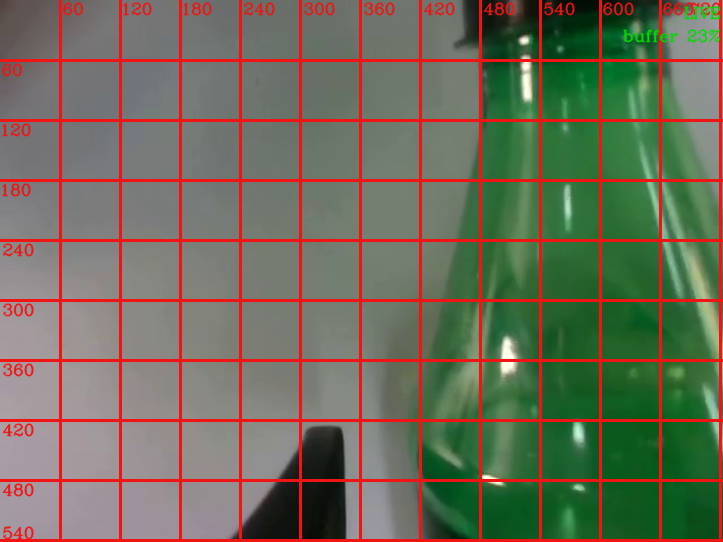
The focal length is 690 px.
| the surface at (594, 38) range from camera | 12.7 cm. |
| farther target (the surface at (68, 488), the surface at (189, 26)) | The surface at (68, 488). |
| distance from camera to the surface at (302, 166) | 13.1 cm. |
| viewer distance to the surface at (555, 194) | 13.4 cm. |
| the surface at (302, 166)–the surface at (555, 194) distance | 4.9 cm. |
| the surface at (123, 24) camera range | 12.4 cm. |
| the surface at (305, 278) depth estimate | 13.6 cm. |
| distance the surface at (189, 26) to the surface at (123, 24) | 1.2 cm. |
